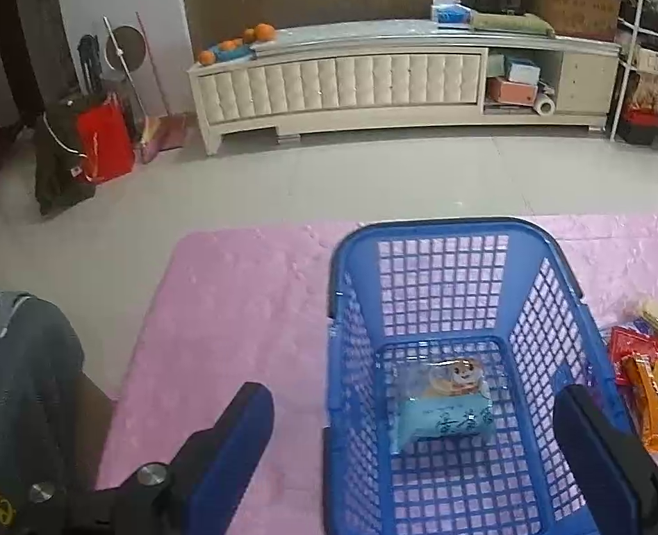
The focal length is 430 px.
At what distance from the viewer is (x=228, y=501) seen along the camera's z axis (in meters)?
0.085

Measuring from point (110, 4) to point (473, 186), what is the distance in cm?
183.6

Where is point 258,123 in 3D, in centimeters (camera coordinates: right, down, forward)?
(-30.2, -57.6, 164.5)

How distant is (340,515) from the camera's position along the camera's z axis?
0.191 m

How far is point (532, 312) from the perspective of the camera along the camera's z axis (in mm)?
337

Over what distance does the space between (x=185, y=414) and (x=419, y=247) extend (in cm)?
27.4

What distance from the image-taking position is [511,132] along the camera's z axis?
1.590 meters

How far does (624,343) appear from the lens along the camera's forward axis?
340 millimetres

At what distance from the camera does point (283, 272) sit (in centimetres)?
51.3

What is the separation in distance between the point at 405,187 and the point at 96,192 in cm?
134.9

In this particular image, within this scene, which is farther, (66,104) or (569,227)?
(66,104)

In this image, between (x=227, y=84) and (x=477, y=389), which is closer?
(x=477, y=389)

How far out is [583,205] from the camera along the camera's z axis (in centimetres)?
121.2

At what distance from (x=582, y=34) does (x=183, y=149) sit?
178.6 cm

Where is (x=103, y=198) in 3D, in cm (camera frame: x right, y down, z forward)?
(-98.6, -29.2, 164.4)

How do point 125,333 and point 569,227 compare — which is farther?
point 125,333

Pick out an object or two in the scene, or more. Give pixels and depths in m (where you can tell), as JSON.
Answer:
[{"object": "blue plastic basket", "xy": [349, 376]}, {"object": "white TV cabinet", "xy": [390, 83], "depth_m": 1.498}]

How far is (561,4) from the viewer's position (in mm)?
1240
